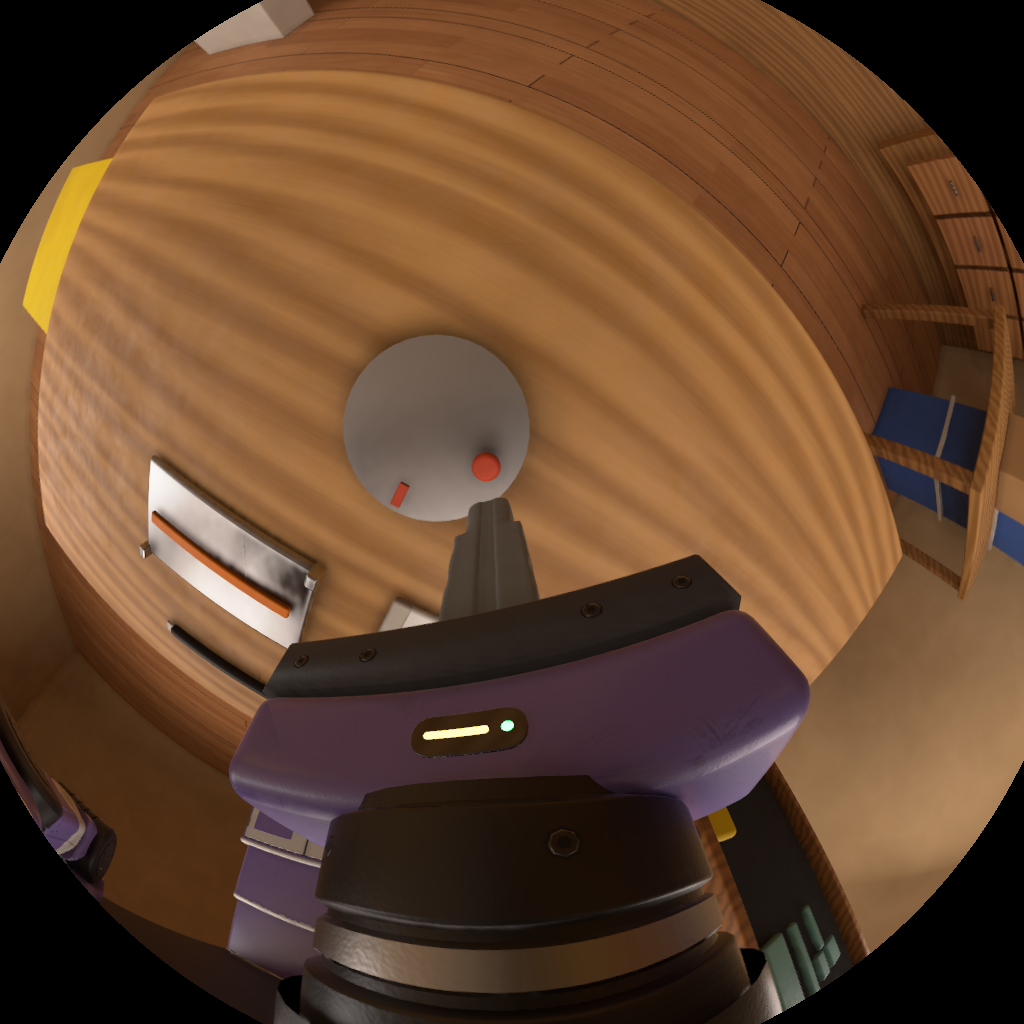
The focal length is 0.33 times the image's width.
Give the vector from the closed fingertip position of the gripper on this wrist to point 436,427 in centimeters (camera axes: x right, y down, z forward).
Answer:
(-4.4, -6.5, 5.1)

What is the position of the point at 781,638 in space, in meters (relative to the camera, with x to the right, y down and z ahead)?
(0.421, 0.198, 0.394)

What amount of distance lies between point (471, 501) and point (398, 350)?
4.92 inches

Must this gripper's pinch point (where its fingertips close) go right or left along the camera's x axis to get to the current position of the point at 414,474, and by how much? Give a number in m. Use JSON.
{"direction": "left", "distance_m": 0.063}

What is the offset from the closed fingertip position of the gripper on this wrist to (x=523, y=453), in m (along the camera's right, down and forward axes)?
(0.018, -0.047, 0.063)

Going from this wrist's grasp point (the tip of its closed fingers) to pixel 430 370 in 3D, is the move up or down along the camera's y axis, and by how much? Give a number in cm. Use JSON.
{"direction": "up", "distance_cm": 10.4}

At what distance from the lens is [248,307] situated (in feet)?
0.66

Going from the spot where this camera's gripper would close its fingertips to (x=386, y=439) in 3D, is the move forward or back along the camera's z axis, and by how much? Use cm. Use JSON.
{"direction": "forward", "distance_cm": 5.1}

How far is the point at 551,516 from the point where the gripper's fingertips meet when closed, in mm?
115

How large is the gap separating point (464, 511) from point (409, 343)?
0.433 feet

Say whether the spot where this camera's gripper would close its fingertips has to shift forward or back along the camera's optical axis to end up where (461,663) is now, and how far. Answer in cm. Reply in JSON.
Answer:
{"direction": "back", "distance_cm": 12.4}

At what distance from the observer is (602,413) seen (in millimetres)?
262

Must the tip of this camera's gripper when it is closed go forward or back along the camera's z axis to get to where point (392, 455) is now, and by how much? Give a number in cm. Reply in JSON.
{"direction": "forward", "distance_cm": 5.6}

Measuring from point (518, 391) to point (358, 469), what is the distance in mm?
133

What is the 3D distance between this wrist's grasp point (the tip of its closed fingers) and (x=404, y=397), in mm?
116

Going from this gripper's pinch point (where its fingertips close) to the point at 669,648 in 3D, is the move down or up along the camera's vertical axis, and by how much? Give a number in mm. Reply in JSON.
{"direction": "down", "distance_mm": 19}

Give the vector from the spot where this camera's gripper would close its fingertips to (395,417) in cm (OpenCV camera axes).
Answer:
(-7.4, -7.3, 4.6)

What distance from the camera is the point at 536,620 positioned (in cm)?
6.8

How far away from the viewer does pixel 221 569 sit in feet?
0.88

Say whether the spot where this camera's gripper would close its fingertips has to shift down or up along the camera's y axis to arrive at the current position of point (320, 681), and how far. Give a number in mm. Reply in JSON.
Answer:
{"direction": "down", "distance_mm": 33}
